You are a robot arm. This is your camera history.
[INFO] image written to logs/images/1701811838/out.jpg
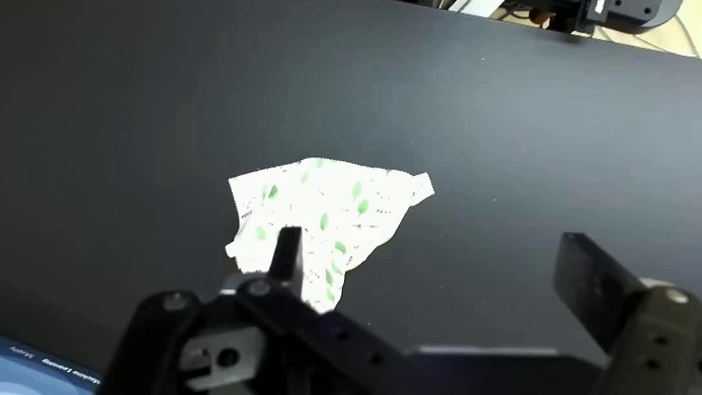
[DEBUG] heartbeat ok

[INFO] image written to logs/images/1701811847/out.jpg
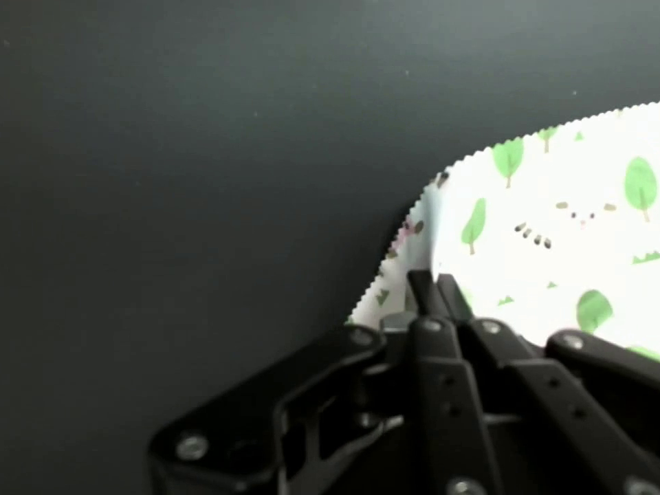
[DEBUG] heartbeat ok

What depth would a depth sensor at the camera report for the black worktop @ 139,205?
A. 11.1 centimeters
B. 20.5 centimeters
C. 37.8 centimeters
B
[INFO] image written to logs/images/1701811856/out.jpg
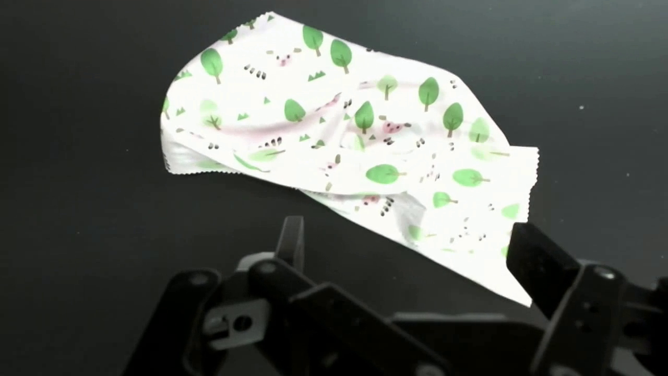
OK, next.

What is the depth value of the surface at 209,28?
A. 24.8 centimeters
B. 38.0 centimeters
A
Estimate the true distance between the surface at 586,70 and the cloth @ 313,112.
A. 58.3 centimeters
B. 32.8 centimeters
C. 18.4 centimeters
C
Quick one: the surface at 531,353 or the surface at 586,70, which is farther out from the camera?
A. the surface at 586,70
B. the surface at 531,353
A
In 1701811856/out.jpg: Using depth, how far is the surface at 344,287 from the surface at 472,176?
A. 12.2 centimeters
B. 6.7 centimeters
A
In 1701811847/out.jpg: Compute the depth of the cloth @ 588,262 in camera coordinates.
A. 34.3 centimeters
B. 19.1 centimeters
B
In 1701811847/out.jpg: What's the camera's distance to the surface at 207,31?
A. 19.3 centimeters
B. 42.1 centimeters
A
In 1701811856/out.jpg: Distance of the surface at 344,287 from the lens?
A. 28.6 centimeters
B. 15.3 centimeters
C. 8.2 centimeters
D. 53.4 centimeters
A
